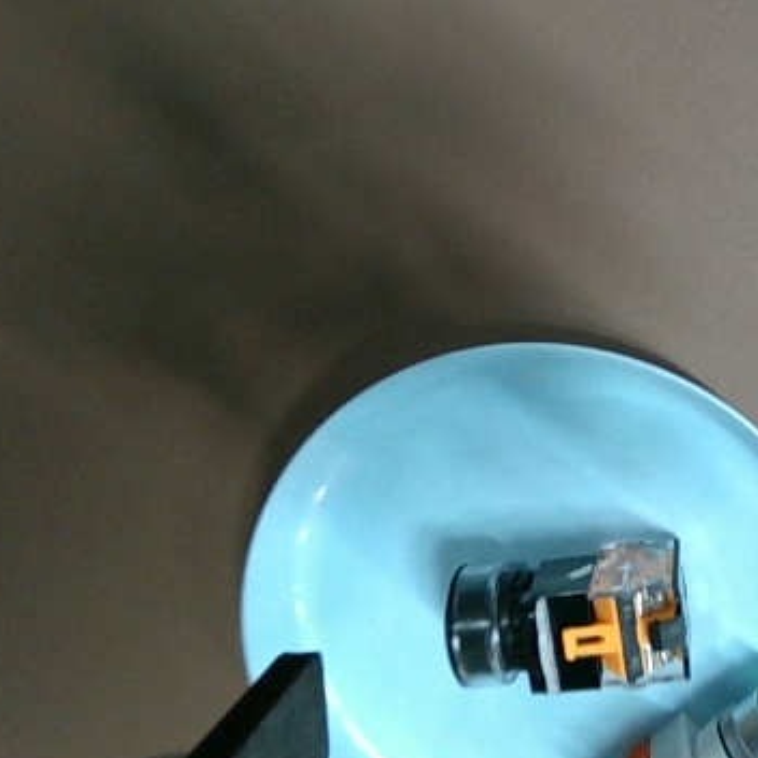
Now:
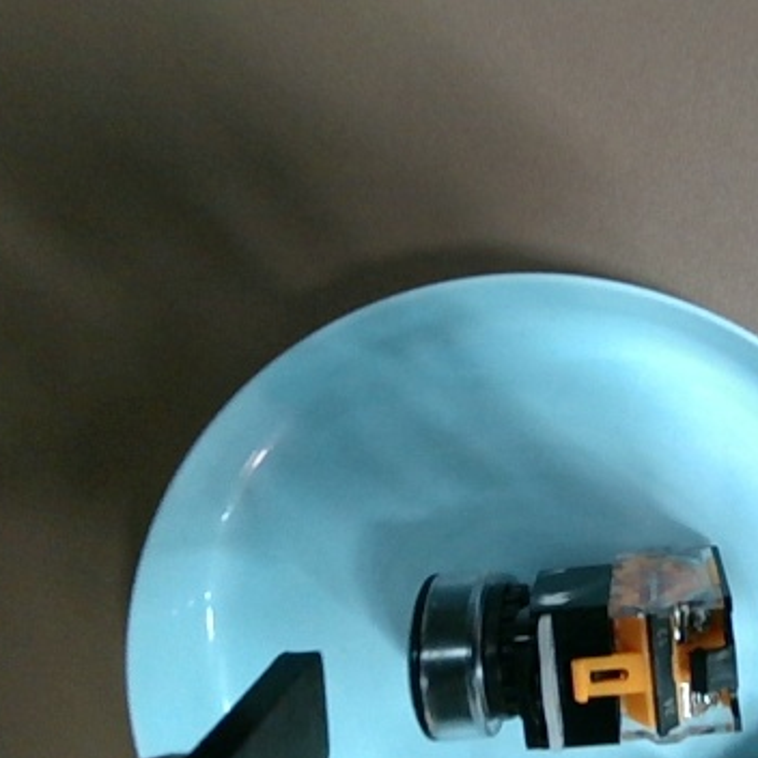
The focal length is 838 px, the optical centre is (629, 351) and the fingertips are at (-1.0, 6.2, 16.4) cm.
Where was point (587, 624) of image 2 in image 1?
[572, 605]
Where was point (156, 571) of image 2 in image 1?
[259, 570]
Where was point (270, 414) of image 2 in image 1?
[335, 449]
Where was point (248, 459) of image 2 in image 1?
[322, 482]
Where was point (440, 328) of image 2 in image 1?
[463, 380]
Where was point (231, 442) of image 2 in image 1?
[308, 471]
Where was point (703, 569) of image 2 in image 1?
[664, 559]
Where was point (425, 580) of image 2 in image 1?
[456, 570]
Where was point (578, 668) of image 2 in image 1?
[567, 636]
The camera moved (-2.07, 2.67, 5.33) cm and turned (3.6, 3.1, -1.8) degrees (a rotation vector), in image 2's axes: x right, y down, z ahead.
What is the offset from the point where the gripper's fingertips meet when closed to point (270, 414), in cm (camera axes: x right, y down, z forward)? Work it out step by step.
Same point in image 1: (335, 449)
Lens distortion: small
Corrected for the turn = (335, 449) rotated by (-3.6, -3.1, 1.8) degrees = (276, 495)
Disparity in y = 495 - 414 = 81 px
Pixels from centre = 495 - 351 = 144 px
Depth = (focal length * move down - pixels from centre * move ahead) / disparity = (838 * 2.67 - 144 * 5.33) / 81 = (2237.46 - 767.52) / 81 = 1469.94 / 81 = 18.1 cm
Right of the camera = (x - centre x) * depth / focal length = (270 - 629) * 18.1 / 838 = -7.8 cm
Down from the camera = (y - centre y) * depth / focal length = (414 - 351) * 18.1 / 838 = 1.4 cm
From the fingertips = (right, down, depth) - fingertips = (-7.8, 1.4, 18.1) - (-1.0, 6.2, 16.4) = (-6.8, -4.8, 1.7) cm
Between the fingers? no
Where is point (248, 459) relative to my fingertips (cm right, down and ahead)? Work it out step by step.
Same point in image 1: (322, 482)
Lens distortion: small
Corrected for the turn = (322, 482) rotated by (-3.6, -3.1, 1.8) degrees = (261, 529)
Disparity in y = 529 - 459 = 70 px
Pixels from centre = 529 - 351 = 178 px
Depth = (focal length * move down - pixels from centre * move ahead) / disparity = (838 * 2.67 - 178 * 5.33) / 70 = (2237.46 - 948.74) / 70 = 1288.72 / 70 = 18.4 cm
Right of the camera = (x - centre x) * depth / focal length = (248 - 629) * 18.4 / 838 = -8.4 cm
Down from the camera = (y - centre y) * depth / focal length = (459 - 351) * 18.4 / 838 = 2.4 cm
From the fingertips = (right, down, depth) - fingertips = (-8.4, 2.4, 18.4) - (-1.0, 6.2, 16.4) = (-7.4, -3.8, 2.0) cm
Between the fingers? no
